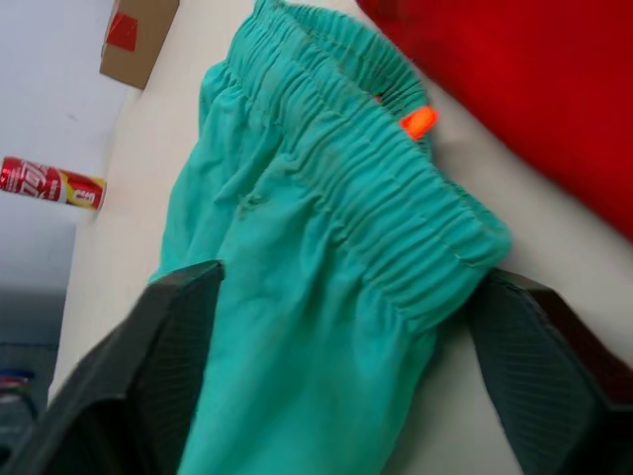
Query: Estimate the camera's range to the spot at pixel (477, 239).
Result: 3.1 in.
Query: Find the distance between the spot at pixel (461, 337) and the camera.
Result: 3.6 in.
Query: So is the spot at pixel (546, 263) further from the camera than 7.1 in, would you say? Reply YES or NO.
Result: NO.
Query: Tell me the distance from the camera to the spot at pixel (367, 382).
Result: 3.5 in.
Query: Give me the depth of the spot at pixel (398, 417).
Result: 3.4 in.
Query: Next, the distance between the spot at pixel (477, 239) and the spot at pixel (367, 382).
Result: 1.6 in.
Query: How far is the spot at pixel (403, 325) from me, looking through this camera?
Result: 3.4 in.
